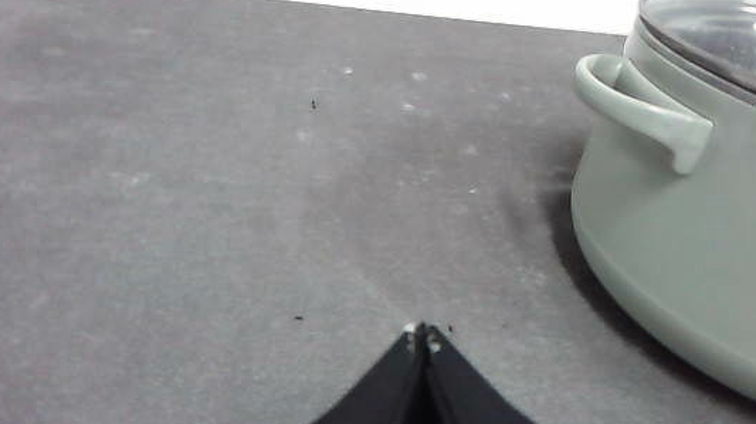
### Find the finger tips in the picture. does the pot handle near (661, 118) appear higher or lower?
In the picture, the pot handle near (661, 118) appears higher than the finger tips.

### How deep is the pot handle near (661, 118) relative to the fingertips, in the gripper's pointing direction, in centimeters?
Looks like 13.2 centimeters.

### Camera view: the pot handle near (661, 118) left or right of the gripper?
Hmm, right.

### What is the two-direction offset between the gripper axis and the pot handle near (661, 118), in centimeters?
The gripper should go 9.2 centimeters to the right and 2.0 centimeters up.

